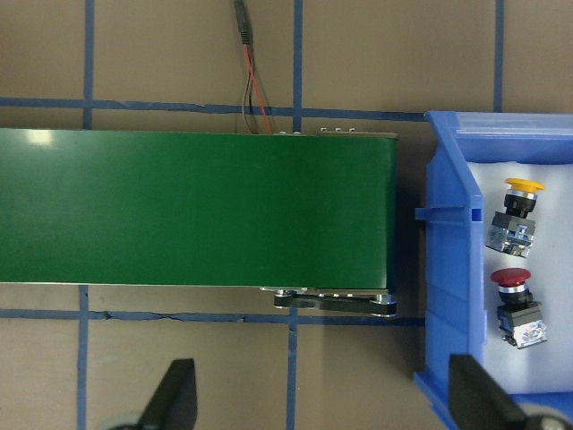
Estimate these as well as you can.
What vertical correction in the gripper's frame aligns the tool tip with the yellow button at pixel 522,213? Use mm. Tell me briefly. You'd move 29 mm up.
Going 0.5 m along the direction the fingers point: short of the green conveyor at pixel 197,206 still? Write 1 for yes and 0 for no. 0
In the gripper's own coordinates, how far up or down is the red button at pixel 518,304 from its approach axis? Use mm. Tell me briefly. Go 66 mm down.
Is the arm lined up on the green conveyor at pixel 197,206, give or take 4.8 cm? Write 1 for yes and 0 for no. 0
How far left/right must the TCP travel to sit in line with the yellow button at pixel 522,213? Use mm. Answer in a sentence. Measured sideways from the fingers, the position of the yellow button at pixel 522,213 is 228 mm to the right.
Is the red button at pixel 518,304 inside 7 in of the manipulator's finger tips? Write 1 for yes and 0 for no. 0
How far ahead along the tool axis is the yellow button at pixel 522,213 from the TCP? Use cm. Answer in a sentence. Projected onto the approach axis, the distance from the fingertips to the yellow button at pixel 522,213 comes to 27.4 cm.
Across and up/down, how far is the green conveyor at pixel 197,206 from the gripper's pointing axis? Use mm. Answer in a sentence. The gripper should go 101 mm to the left and 38 mm up.
